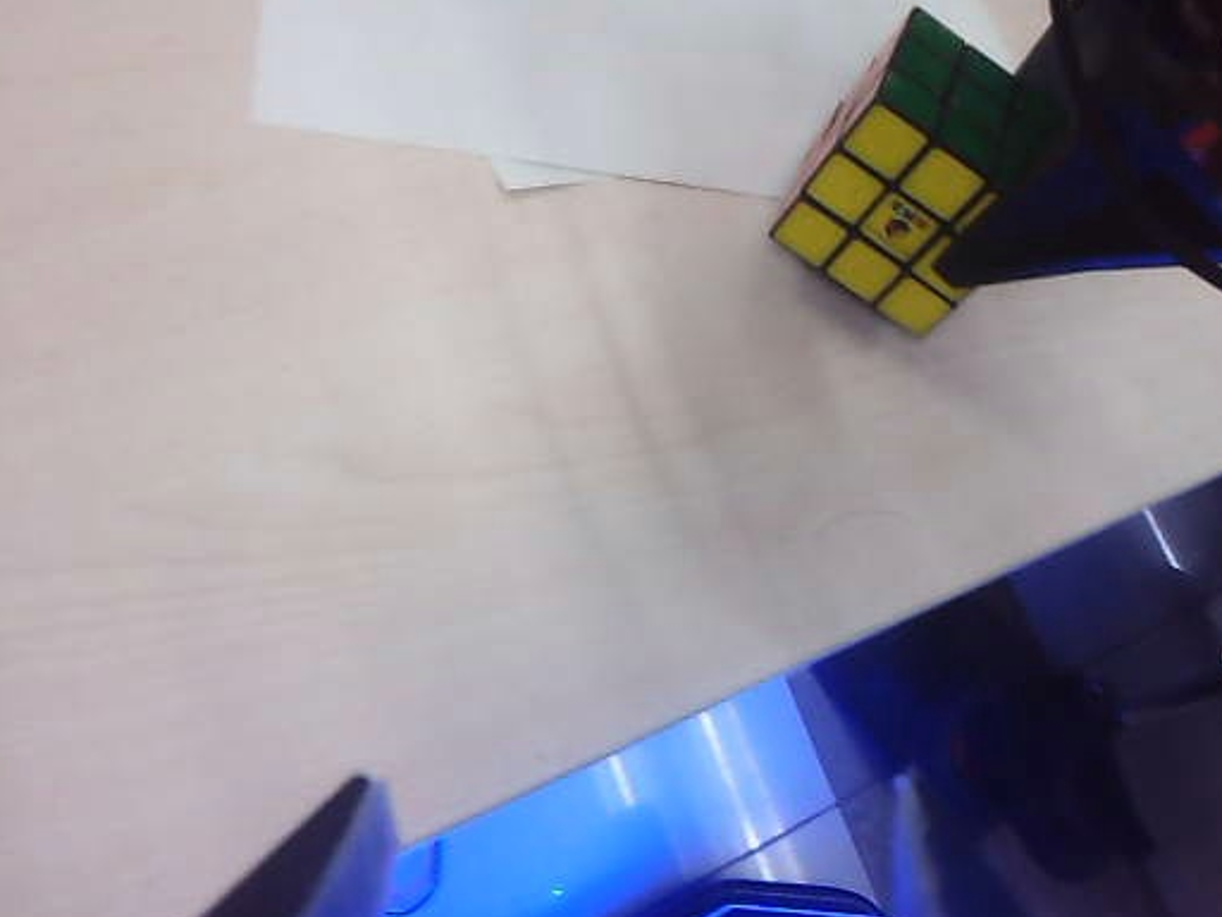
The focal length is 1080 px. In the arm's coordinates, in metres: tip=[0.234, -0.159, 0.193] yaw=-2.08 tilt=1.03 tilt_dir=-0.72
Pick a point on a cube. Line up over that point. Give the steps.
Cube: pixel (877, 204)
Going straight down, the gripper lands at: (439, 876)
Gap right in the picture ≈ 0.091 m
Gap up in the picture ≈ 0.175 m
Picture right, in the arm's axes = (cos(yaw), sin(yaw)) = (cos(-2.08), sin(-2.08)) = (-0.487, -0.873)
Picture up, in the arm's axes = (-sin(yaw), cos(yaw)) = (0.873, -0.487)
Move = gap right × picture right + gap up × picture up = 0.091 × (-0.487, -0.873) + 0.175 × (0.873, -0.487) = (0.108, -0.165) m
Target = tip + move = (0.234, -0.159) + (0.108, -0.165) = (0.342, -0.324) m
Distance to move = √(0.108² + (-0.165)²) = 0.197 m
Lined up already (within 0.02 m)? 0.197 ≥ 0.02, so no
